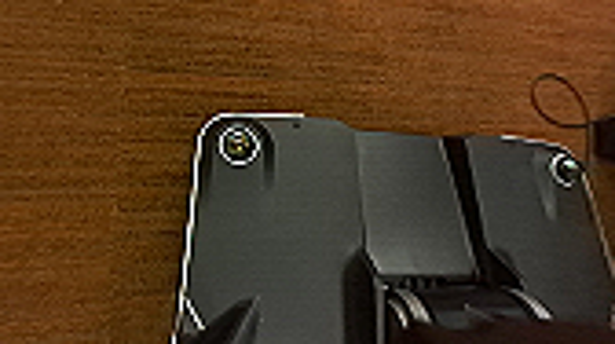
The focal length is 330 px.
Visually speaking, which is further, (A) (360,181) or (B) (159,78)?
(B) (159,78)

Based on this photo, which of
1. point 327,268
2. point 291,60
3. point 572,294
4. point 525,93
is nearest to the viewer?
point 327,268

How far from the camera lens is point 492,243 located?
49.5 centimetres

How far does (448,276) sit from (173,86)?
0.525m

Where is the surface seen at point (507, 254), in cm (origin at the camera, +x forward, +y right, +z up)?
(49.6, 29.8, -12.3)

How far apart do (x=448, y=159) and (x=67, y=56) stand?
2.542 ft

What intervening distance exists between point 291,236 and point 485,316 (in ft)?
0.771

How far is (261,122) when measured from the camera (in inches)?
18.80

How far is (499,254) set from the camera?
493 millimetres

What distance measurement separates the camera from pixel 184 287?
39.6 cm

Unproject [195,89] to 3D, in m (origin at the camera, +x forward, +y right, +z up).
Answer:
(0.547, -0.183, 0.136)

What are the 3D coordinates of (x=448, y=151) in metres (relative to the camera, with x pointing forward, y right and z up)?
(0.562, 0.238, 0.034)

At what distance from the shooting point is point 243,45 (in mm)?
715

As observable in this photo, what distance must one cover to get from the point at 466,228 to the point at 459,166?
3.97 inches

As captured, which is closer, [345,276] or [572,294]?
[345,276]

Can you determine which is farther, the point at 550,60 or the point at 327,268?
the point at 550,60

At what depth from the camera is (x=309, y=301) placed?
1.342ft

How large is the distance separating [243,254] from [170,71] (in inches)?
14.76

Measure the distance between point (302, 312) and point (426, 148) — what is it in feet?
1.086

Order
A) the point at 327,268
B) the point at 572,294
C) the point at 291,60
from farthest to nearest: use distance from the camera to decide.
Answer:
the point at 291,60, the point at 572,294, the point at 327,268

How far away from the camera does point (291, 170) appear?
1.512 feet

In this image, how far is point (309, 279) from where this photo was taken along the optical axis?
417mm

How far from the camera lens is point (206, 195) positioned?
0.430 meters
